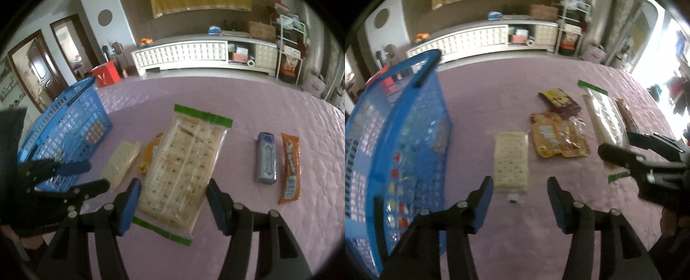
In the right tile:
| breadth of the small cracker pack seen at 511,160 (millimetres) | 41 |
| the purple cloth seen at 496,97 distance to camera (millimetres) | 232 |
| length estimate for the small cracker pack seen at 511,160 (millimetres) | 91 |
| camera depth of the small cracker pack seen at 511,160 (millimetres) | 157 |
